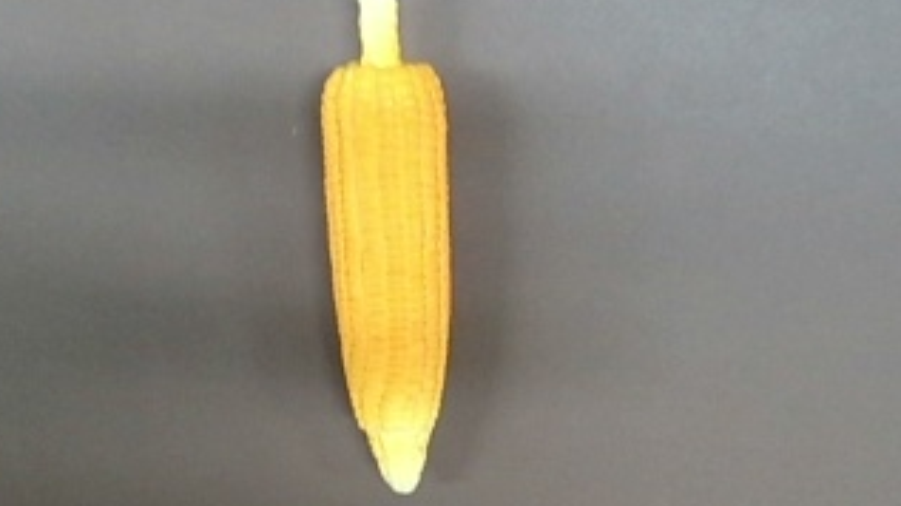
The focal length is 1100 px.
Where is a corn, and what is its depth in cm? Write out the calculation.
Position in the image: (385, 240)
Endpoints: (328, 242), (450, 236)
Apparent size = sqrt((450 - 328)^2 + (242 - 236)^2) = 122 px
Physical size: about 4.9 cm
Depth = focal length * physical size / apparent size = 1100 * 4.9 / 122 = 44.2 cm
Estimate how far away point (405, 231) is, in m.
0.433
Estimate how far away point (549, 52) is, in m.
0.454
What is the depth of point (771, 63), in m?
0.450
